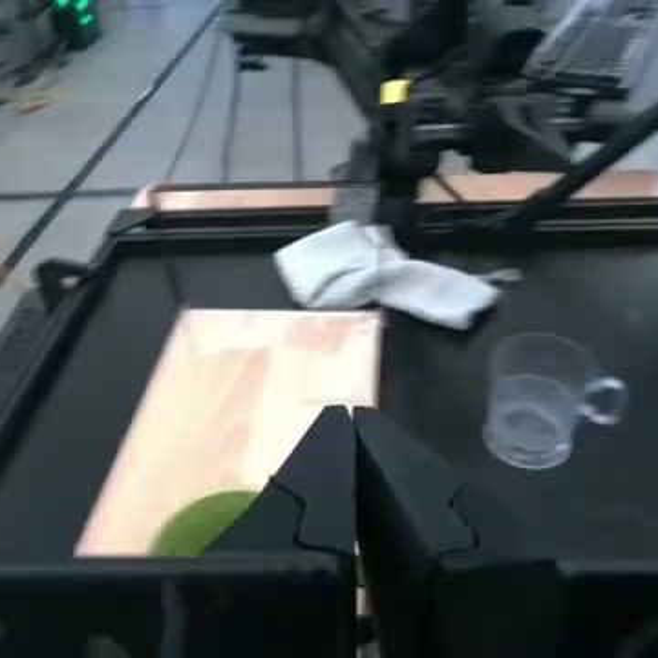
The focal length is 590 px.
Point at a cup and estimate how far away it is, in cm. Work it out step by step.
Pixel: (545, 381)
Endpoints: (550, 467), (563, 338)
Apparent size = sqrt((563 - 550)^2 + (467 - 338)^2) = 130 px
Actual size ≈ 10.7 cm
Depth = focal length * actual size / apparent size = 590 * 10.7 / 130 = 48.6 cm
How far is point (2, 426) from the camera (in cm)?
56.4
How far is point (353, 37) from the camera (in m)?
0.66
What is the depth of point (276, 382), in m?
0.53
